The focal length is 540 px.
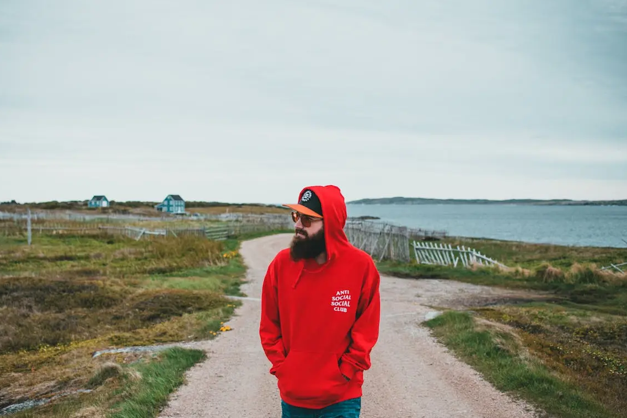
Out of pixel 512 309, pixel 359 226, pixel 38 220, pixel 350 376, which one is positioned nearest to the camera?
pixel 350 376

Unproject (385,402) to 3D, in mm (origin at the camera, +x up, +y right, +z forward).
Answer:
(-2242, 838, 6298)

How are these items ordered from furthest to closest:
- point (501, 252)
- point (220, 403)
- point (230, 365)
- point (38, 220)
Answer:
point (38, 220)
point (501, 252)
point (230, 365)
point (220, 403)

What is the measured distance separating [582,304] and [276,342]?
1356cm

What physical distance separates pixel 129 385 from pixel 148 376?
35cm

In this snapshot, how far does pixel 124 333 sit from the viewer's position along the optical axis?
35.2ft

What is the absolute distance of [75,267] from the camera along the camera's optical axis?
21647 mm

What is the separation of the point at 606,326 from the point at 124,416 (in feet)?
30.1

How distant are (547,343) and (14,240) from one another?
108ft

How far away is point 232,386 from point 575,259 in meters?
28.3

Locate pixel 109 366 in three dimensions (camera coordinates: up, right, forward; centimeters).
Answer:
(-221, -287, 765)

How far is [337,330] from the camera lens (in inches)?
127

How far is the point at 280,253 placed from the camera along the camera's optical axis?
3.47m

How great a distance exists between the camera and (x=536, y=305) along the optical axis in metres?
13.6

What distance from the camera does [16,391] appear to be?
769cm

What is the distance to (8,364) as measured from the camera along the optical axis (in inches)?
362

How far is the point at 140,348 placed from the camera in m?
9.36

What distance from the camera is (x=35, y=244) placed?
1236 inches

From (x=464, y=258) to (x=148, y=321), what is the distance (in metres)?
16.3

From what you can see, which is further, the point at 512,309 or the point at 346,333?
the point at 512,309

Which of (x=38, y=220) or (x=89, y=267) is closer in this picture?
(x=89, y=267)

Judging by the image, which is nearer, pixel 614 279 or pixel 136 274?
pixel 614 279

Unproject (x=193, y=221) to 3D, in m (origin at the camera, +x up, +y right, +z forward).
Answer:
(-1.47, -13.54, 61.67)
